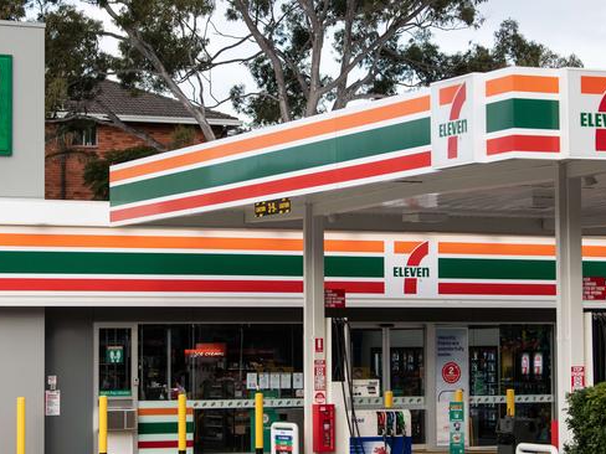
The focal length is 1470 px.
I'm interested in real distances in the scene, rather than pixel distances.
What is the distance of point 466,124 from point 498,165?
3.70 ft

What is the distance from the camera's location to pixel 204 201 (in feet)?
63.2

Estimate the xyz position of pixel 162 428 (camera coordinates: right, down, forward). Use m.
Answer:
(-2.24, 3.21, 23.32)

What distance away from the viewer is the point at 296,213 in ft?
68.6

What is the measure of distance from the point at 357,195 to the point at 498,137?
16.5 feet

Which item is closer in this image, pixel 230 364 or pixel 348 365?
pixel 348 365

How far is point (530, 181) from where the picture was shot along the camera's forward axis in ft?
53.1

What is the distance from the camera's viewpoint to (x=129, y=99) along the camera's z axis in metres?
49.1

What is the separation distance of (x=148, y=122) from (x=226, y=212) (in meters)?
27.5

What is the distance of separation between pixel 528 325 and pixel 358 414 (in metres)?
7.26

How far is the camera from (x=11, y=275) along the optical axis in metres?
22.0

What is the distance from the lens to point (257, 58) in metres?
45.5

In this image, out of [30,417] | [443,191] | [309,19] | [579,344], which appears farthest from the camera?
[309,19]

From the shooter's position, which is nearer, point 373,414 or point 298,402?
point 373,414

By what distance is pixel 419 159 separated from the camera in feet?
49.7

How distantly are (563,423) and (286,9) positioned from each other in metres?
31.0

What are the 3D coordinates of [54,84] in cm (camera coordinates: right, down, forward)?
(-680, -388, 4009)

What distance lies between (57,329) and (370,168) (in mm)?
8546

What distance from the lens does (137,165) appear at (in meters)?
21.2

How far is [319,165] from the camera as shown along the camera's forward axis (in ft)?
55.7

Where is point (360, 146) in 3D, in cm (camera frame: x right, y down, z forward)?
(64, -89, 1626)

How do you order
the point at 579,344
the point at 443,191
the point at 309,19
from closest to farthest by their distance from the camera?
1. the point at 579,344
2. the point at 443,191
3. the point at 309,19

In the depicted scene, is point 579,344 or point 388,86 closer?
point 579,344
